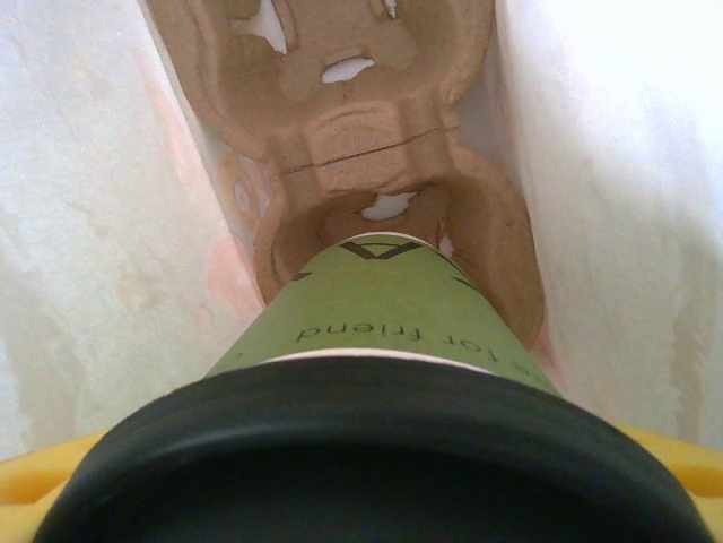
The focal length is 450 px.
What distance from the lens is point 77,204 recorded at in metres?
0.221

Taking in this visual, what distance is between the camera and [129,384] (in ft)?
0.846

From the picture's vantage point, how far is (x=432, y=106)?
0.160m

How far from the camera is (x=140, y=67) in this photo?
0.197m

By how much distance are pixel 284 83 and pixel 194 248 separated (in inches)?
3.79

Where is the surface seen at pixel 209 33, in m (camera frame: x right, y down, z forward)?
(-0.052, -0.084, 0.155)

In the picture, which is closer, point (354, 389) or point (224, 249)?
point (354, 389)

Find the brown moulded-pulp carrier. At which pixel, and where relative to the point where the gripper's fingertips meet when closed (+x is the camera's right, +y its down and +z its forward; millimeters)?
[339,126], offset (-8, -88, 67)

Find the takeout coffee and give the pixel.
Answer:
(385, 303)

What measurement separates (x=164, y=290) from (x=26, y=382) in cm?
11.0

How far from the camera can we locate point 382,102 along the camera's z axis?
0.158m

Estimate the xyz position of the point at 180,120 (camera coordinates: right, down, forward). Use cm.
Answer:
(-8.2, -7.1, 20.4)

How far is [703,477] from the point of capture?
6.4 centimetres

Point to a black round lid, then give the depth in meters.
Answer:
(362,441), 0.053 meters

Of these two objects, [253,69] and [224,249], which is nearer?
[253,69]

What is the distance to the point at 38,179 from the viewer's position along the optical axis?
0.217 metres

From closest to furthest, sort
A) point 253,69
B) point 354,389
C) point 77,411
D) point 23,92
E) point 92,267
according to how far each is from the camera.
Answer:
point 354,389, point 253,69, point 23,92, point 92,267, point 77,411

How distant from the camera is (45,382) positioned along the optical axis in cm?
25.9

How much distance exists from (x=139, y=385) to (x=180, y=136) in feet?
0.478

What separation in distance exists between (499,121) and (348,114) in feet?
0.237
